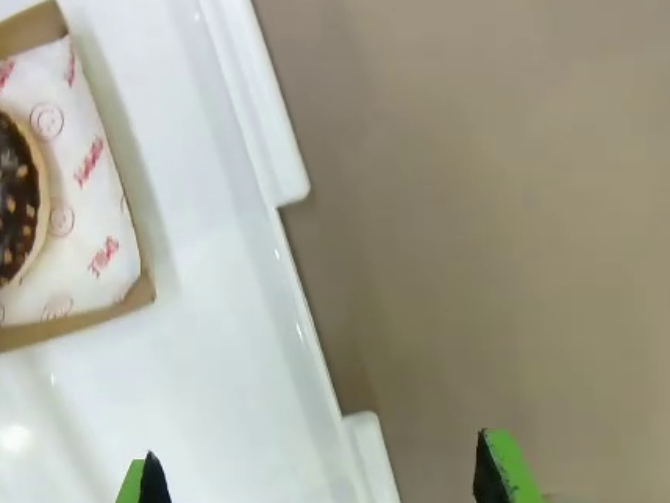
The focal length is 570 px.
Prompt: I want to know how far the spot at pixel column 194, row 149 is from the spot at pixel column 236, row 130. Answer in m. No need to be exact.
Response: roughly 0.02 meters

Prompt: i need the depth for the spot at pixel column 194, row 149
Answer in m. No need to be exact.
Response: roughly 0.23 meters

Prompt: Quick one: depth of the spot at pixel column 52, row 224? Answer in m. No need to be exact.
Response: roughly 0.24 meters

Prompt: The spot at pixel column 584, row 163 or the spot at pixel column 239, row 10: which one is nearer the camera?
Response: the spot at pixel column 239, row 10

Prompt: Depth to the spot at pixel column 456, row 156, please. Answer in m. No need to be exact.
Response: roughly 0.24 meters

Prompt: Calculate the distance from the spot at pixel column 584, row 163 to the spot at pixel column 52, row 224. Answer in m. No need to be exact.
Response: roughly 0.25 meters

